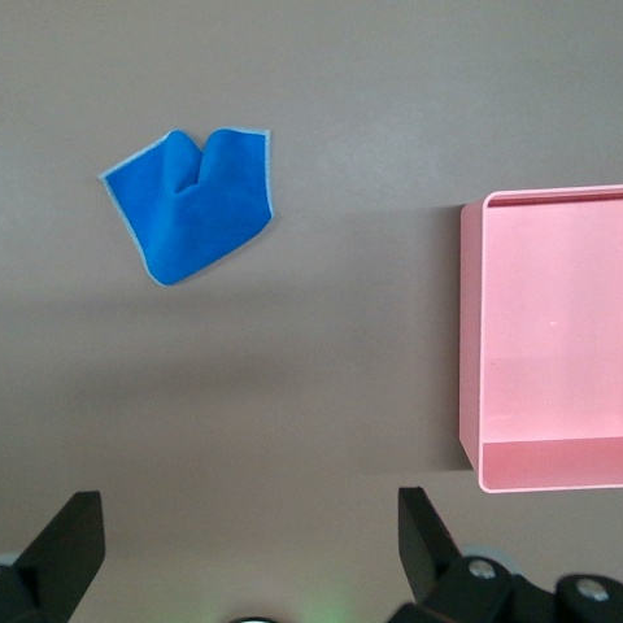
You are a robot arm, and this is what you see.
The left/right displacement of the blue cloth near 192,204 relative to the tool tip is 8.3 cm to the left.
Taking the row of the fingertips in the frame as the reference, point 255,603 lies below it.
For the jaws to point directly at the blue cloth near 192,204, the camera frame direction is up.
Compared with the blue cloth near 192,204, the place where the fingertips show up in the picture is lower.
